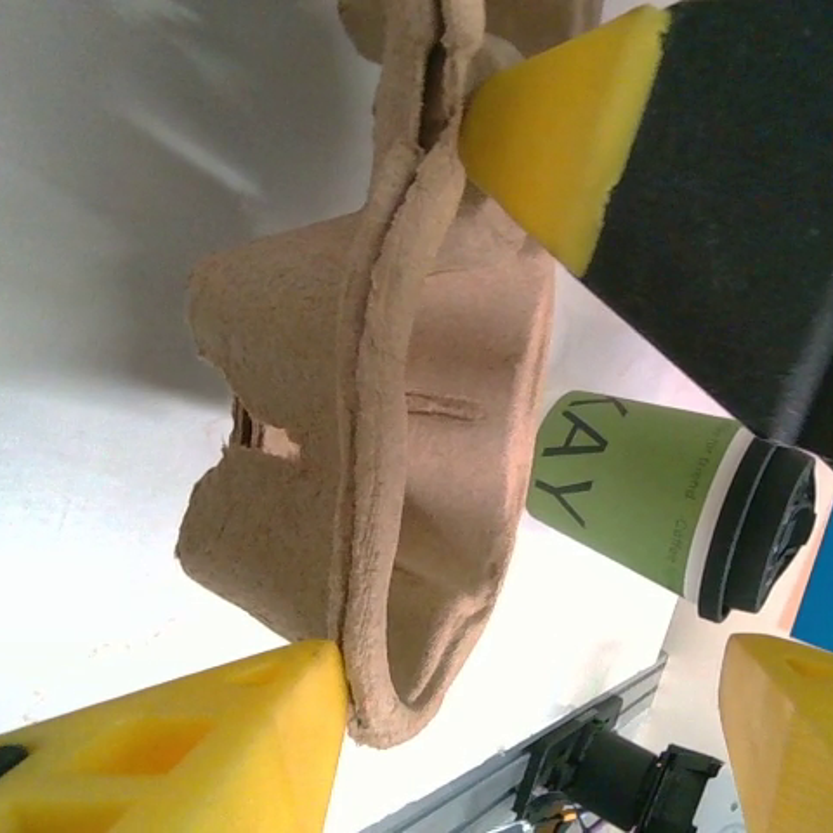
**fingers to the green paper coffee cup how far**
about 17.8 centimeters

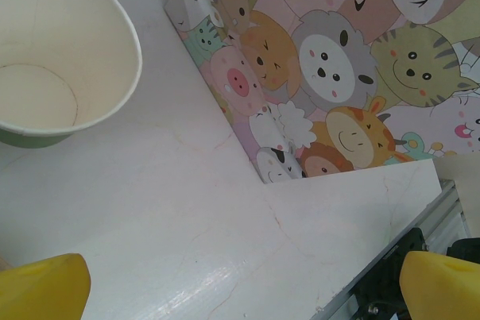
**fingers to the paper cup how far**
about 19.7 centimeters

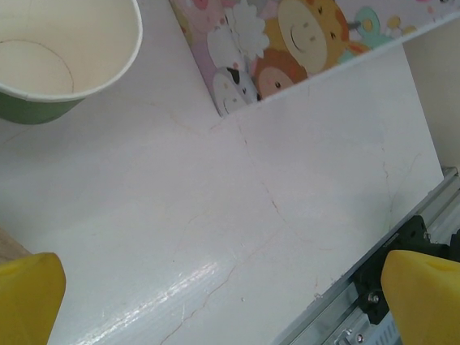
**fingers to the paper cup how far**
about 20.1 centimeters

